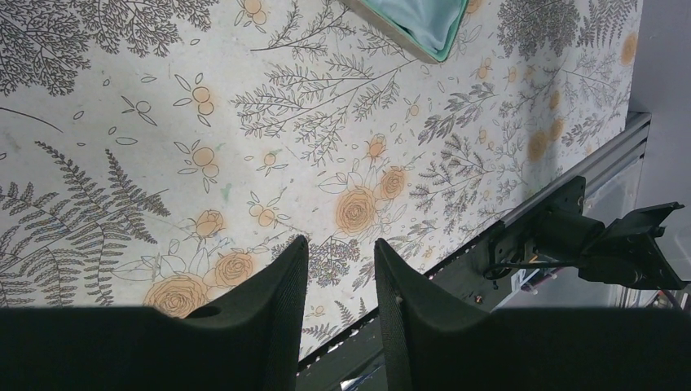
Q1. What's the remaining forward stroke to the light blue cloth at pixel (425, 16) (m)?
A1. 0.186 m

Q2. In this picture, the light blue cloth at pixel (425, 16) is left of the gripper or right?
A2. right

